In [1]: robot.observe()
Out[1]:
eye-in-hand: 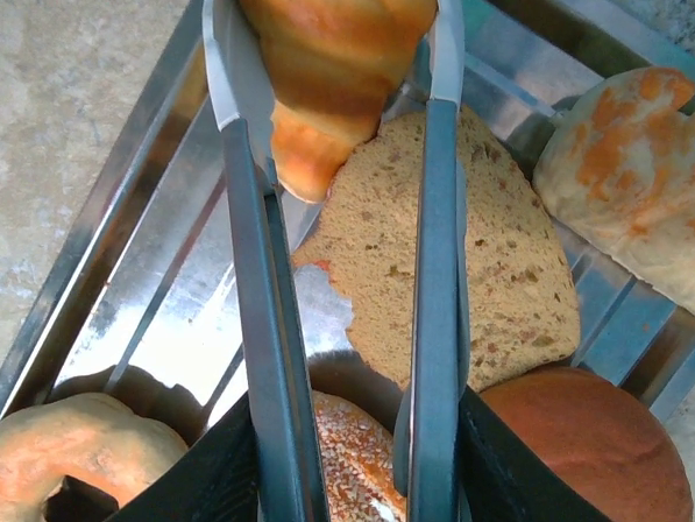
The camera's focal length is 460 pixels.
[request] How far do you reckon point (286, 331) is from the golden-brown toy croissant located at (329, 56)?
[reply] 0.093 meters
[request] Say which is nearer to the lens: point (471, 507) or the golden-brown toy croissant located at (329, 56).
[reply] point (471, 507)
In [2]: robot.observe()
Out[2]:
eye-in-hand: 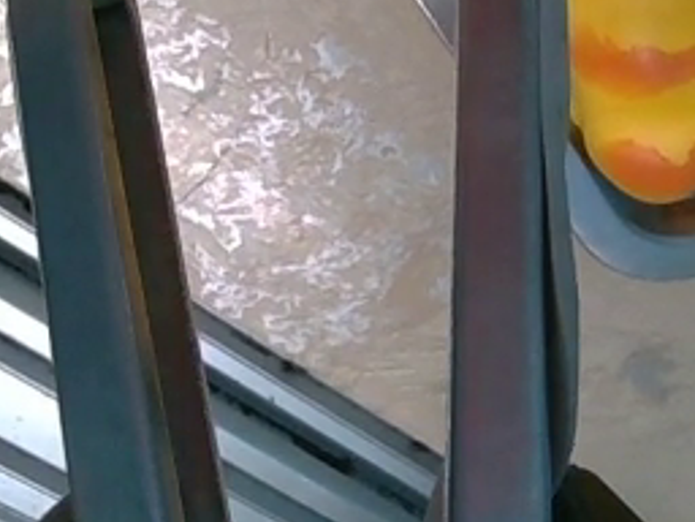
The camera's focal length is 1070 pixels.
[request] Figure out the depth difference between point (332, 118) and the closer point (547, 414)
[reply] 0.179 meters
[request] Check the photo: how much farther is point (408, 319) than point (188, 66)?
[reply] 0.047 meters
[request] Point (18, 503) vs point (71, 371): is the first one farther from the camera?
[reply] yes
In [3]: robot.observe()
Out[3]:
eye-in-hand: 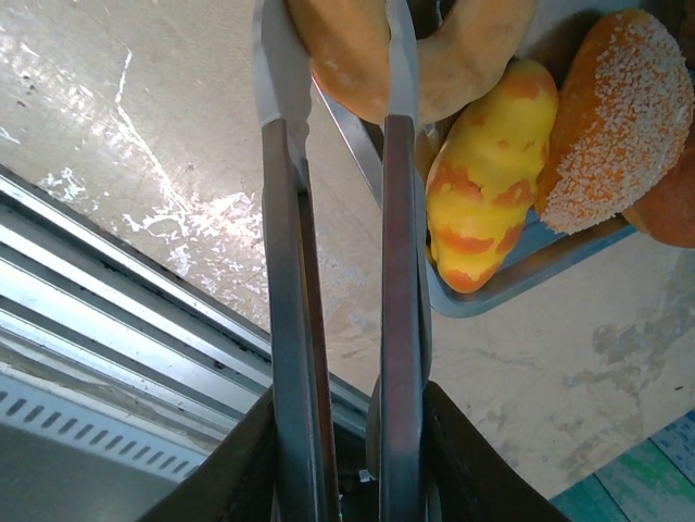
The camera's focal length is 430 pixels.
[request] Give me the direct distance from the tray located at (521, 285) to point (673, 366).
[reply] 0.239 meters
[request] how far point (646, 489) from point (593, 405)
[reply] 0.190 meters
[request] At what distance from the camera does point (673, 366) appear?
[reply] 0.406 meters
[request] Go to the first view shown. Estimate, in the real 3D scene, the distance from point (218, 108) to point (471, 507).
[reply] 0.097 meters
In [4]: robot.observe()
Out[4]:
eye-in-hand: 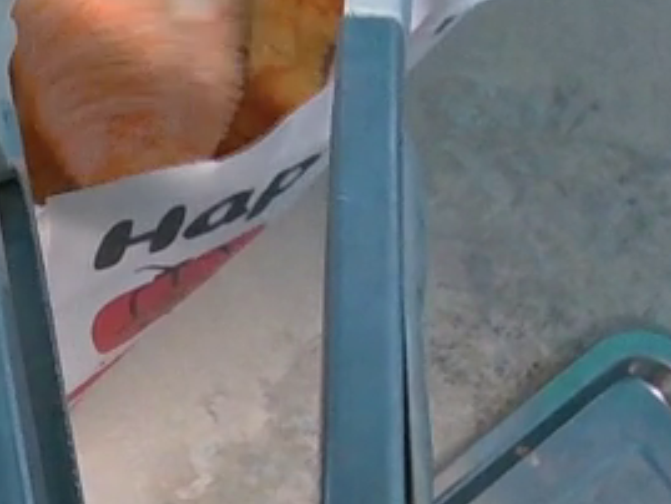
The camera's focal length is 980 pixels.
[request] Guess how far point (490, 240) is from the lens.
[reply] 0.450 meters
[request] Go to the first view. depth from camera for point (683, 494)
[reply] 0.160 meters
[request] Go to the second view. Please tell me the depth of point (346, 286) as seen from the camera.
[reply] 0.287 meters
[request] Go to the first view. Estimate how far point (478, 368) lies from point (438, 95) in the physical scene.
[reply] 0.119 meters
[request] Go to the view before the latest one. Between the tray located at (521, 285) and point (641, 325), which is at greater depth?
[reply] point (641, 325)
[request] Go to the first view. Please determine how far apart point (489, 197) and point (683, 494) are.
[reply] 0.125 meters
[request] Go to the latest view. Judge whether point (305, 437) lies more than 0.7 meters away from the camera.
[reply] no
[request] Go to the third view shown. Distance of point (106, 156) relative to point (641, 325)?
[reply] 0.415 meters
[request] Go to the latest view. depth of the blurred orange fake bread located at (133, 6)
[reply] 0.268 meters
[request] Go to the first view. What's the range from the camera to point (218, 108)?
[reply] 0.105 meters
